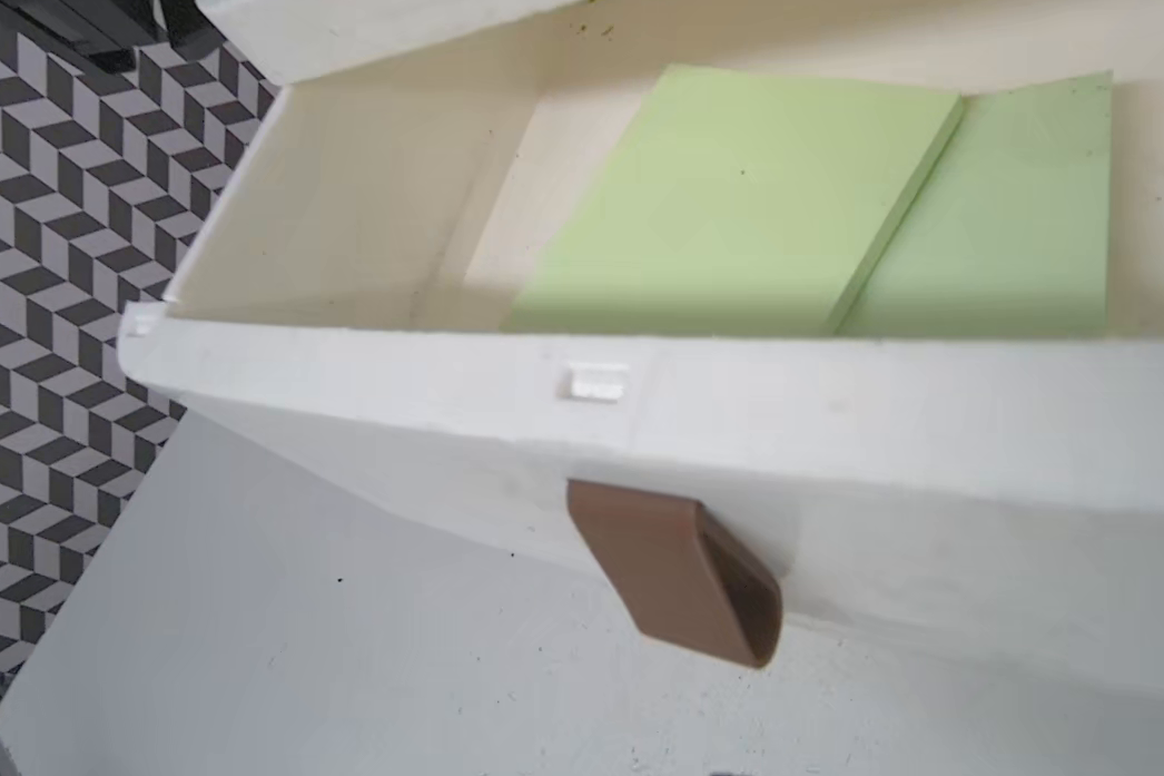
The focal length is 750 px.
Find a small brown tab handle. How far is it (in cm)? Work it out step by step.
Pixel: (693, 582)
Endpoints: (587, 542), (782, 601)
Span in pixels = sqrt((782 - 587)^2 + (601 - 542)^2) = 204 px
Real span ≈ 3.0 cm
Distance from the camera = focal length * real span / span in pixels = 750 * 3.0 / 204 = 11.0 cm
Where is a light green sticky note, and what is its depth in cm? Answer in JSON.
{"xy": [990, 266], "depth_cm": 13.0}
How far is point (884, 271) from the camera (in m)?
0.139
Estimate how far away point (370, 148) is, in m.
0.192
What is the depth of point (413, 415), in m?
0.106
